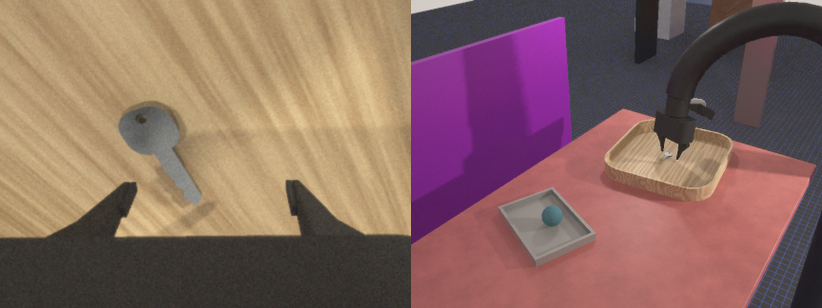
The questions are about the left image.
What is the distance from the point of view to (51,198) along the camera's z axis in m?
0.152

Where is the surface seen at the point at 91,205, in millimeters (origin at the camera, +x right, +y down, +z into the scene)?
(-47, 21, 154)

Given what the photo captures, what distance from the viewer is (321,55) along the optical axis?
11.0 cm

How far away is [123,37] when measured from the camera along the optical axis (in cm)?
10.8

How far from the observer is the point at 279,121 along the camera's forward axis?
0.126 meters

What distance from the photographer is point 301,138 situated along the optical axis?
131 mm

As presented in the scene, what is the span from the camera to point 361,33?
10.5cm

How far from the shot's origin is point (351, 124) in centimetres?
12.7

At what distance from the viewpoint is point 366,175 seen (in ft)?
0.467

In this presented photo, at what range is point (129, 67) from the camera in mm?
114
